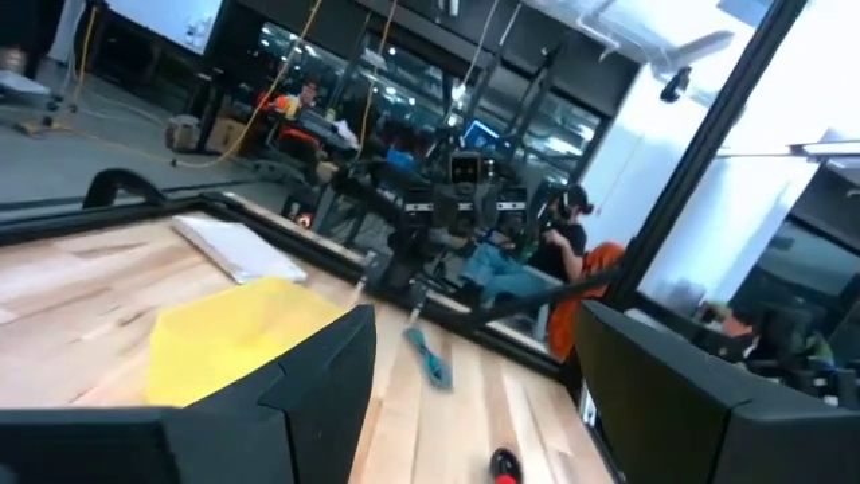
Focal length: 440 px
(1) to point at the yellow tray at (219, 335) how must the gripper move in left right and up down
(in inches) Answer in JSON. Count right and up as positive.
Solution: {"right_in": -9.1, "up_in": -7.1}
(2) What forward distance along the approach axis separates the fingertips from the yellow tray? (in inches) Answer in JSON.
Solution: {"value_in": 11.3}
